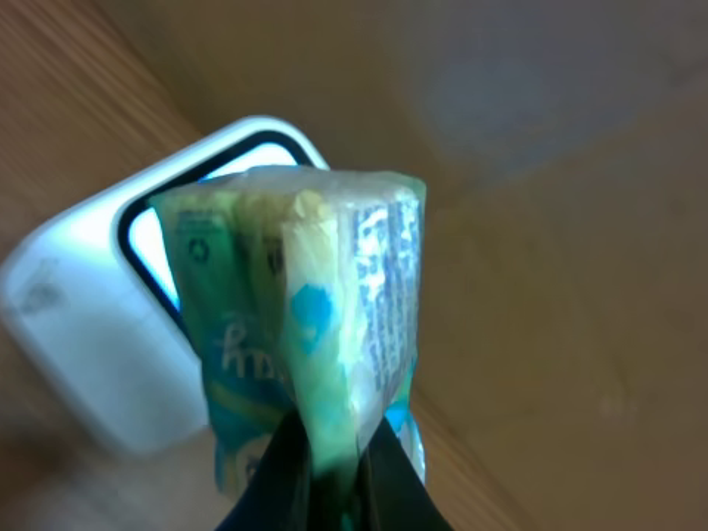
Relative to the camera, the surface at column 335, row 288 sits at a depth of 2.9 inches.
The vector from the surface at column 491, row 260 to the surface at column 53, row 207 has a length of 8.3 inches.
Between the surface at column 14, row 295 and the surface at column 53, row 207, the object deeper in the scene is the surface at column 53, row 207.
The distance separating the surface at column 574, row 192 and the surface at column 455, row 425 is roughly 7.4 inches.
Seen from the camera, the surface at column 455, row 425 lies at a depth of 12.9 inches.
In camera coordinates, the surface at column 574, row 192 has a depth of 8.2 inches.
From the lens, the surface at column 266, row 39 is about 9.7 inches away.
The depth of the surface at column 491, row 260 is 9.7 inches.
